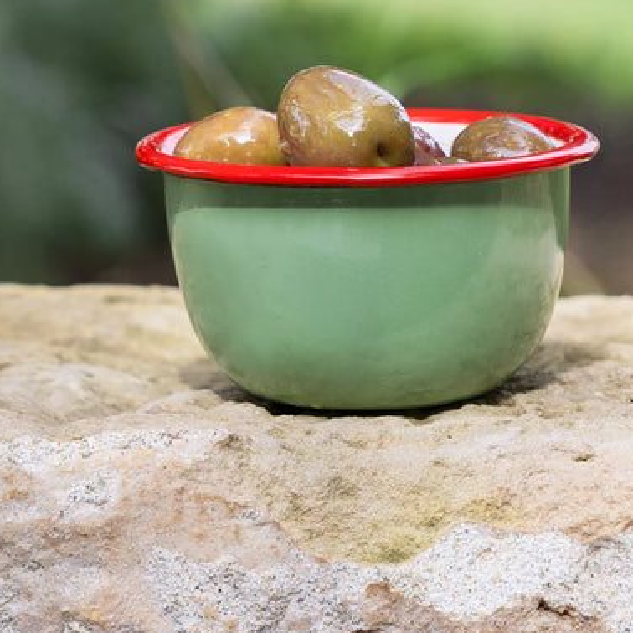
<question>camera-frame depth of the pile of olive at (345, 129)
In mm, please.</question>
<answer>449 mm</answer>
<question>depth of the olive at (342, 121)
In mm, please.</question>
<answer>450 mm</answer>
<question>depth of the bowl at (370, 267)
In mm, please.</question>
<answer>446 mm</answer>
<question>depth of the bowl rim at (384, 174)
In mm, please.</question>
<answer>438 mm</answer>
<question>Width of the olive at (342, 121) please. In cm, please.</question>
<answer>2.1 cm</answer>
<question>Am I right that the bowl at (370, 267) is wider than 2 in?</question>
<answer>Yes</answer>
